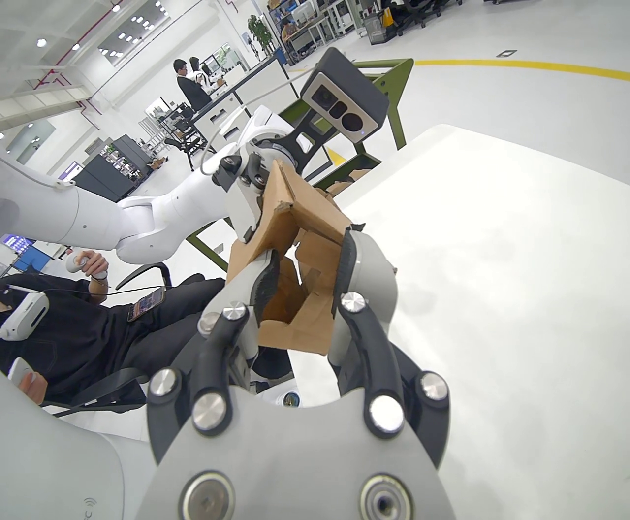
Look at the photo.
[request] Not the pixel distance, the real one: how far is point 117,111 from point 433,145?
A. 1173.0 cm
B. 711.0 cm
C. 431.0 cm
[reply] B. 711.0 cm
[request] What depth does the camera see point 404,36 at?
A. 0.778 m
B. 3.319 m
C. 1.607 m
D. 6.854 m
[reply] B. 3.319 m
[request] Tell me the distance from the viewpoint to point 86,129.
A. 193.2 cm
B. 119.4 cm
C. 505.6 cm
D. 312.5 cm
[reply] C. 505.6 cm
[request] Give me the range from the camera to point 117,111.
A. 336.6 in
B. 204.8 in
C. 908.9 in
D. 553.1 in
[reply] B. 204.8 in
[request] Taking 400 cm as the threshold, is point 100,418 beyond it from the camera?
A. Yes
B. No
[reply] B. No
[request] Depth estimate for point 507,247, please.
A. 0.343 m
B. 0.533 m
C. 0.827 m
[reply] A. 0.343 m
